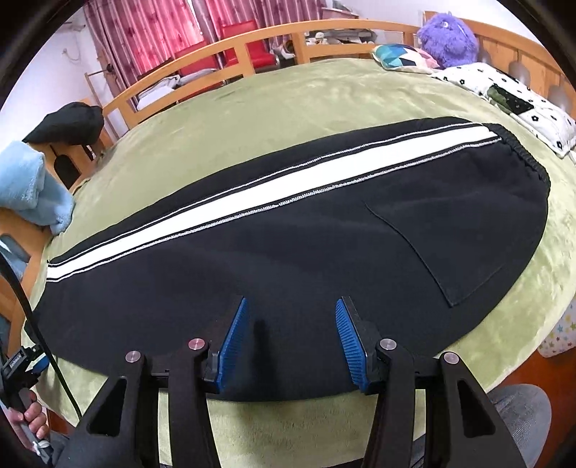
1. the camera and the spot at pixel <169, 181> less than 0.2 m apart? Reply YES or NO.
NO
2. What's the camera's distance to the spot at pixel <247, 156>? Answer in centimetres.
34.5 cm
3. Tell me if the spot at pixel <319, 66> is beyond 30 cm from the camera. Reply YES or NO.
YES
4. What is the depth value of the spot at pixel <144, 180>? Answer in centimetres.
41.1 cm
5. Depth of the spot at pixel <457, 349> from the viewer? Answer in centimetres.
12.1 cm
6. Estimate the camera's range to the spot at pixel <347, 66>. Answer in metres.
0.700 m
